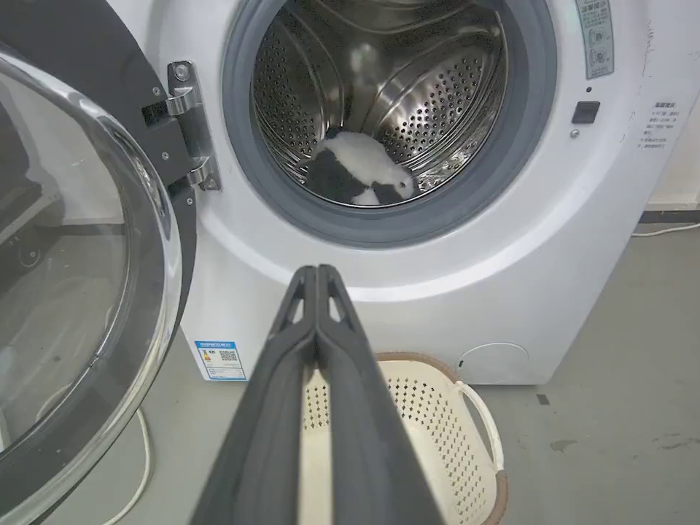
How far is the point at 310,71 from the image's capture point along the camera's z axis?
66.9 centimetres

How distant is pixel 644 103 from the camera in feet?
1.137

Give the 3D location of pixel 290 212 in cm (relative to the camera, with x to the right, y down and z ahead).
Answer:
(-7.4, -6.2, 43.7)

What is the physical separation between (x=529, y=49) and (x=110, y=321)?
0.466 m

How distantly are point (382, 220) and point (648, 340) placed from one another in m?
0.660

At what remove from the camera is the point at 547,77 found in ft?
1.143

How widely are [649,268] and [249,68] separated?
1.043m

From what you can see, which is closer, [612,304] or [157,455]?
[157,455]

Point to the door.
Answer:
(4,256)

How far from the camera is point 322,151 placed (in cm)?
60.8

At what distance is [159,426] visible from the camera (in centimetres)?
60.4

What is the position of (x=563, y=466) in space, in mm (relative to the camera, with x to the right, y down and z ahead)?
(325, 312, 560)

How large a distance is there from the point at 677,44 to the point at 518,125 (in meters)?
0.143

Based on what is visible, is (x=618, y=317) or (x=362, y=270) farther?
(x=618, y=317)

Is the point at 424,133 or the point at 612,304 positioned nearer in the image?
the point at 424,133

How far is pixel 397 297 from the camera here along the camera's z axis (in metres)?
0.508

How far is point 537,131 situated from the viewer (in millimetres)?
383

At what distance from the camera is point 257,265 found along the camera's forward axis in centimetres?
47.5
